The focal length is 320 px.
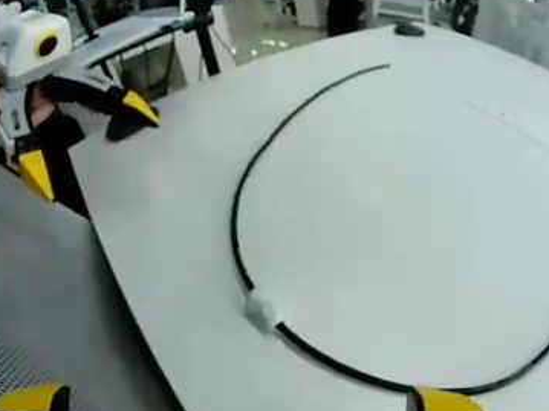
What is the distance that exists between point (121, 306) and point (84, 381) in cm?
9.9

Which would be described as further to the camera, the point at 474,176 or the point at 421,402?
the point at 474,176

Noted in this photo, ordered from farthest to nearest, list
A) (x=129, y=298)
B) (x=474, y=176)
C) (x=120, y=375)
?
(x=474, y=176)
(x=129, y=298)
(x=120, y=375)

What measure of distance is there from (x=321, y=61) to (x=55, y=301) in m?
0.65

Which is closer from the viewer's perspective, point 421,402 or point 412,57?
point 421,402

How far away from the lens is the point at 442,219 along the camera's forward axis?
0.29 meters

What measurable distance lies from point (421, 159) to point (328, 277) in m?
0.20

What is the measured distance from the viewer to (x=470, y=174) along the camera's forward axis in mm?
335

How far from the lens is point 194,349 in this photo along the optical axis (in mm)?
219

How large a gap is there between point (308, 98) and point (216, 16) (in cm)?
171.6

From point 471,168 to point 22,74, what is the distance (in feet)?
1.58

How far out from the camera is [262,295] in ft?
0.76

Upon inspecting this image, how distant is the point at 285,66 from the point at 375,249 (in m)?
0.50

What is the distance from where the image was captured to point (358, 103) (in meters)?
0.48

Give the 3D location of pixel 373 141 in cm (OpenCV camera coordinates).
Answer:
(12.9, -8.3, 39.8)

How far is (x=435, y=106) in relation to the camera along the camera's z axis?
0.47 meters

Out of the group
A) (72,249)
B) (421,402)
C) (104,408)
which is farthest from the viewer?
(72,249)

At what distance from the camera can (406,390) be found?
0.18m

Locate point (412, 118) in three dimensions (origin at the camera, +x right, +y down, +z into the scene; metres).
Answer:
(0.206, -0.130, 0.438)

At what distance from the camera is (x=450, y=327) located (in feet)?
0.69

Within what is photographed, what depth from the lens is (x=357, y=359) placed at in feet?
0.67

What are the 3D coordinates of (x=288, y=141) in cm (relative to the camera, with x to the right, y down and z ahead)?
(1.9, -8.3, 41.6)

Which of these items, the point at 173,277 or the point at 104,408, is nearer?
the point at 104,408
